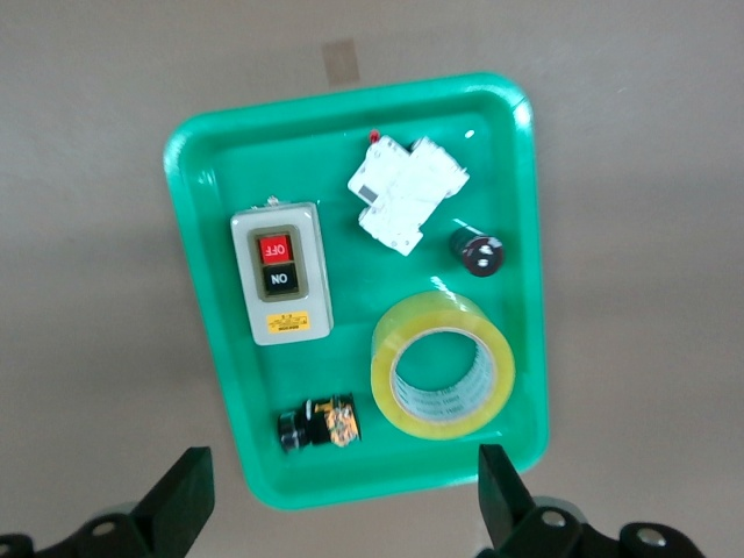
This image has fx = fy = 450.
1. If an opening were sized for the green tray at (291, 150) but the tape needed to pass through, would it be too narrow or too wide?
Too wide
2. If a robot planned a grasp for the tape assuming it was the size of the green tray at (291, 150), would it underestimate or overestimate the object's width?
Overestimate
